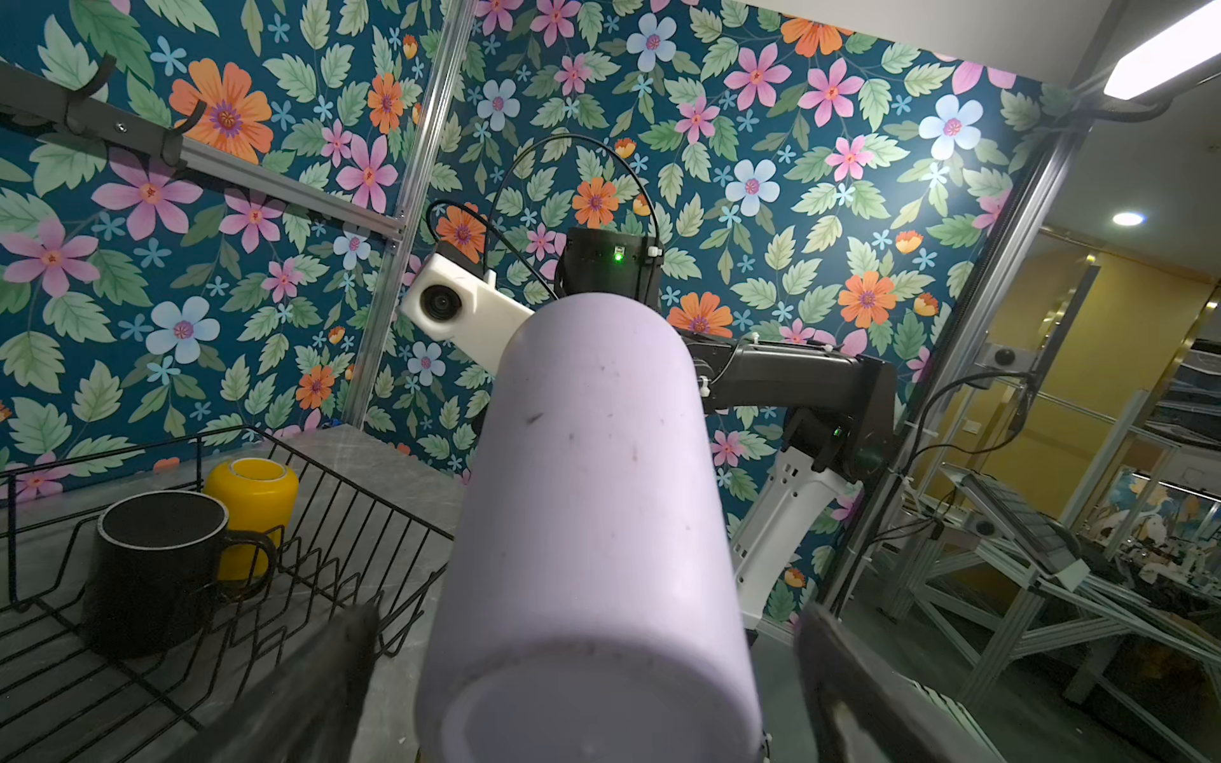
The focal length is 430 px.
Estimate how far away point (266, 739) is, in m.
0.068
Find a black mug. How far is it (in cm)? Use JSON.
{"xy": [154, 592], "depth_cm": 33.5}
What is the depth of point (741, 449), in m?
0.798
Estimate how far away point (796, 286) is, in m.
0.749
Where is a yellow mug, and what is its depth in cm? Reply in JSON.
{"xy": [256, 486], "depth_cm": 43.1}
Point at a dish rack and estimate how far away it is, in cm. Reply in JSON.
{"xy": [86, 706], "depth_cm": 32.0}
